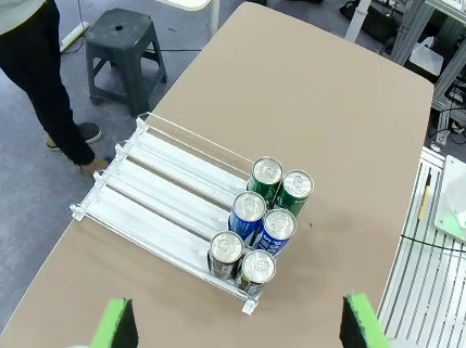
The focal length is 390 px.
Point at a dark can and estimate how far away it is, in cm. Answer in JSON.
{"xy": [224, 255], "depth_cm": 58.1}
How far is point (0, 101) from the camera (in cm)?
185.2
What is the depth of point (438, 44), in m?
2.101
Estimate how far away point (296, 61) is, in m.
0.957
